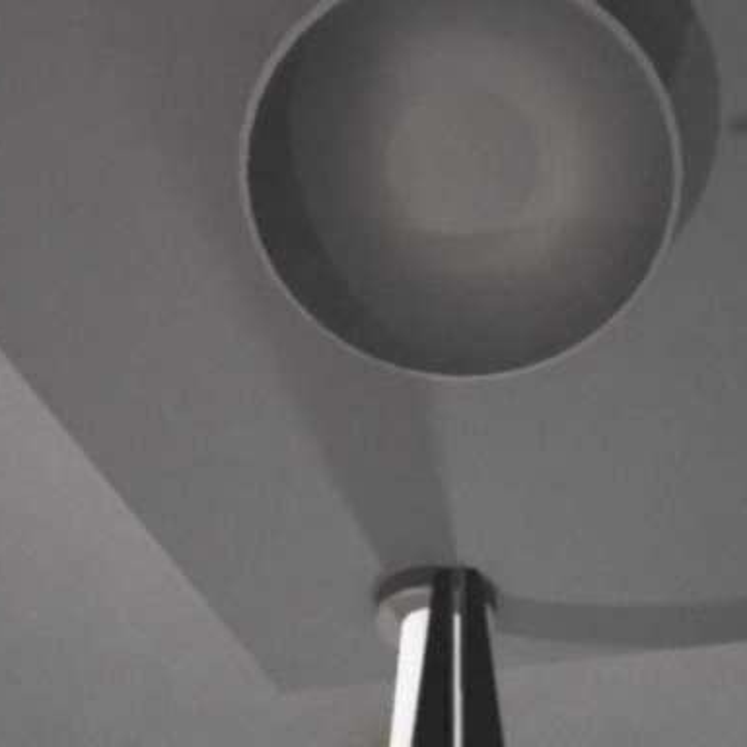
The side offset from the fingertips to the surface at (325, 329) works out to 2.3 in left.
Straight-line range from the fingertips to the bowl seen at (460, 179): 8.1 in.
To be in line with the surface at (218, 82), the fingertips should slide 3.8 in left.
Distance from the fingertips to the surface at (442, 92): 8.2 in.
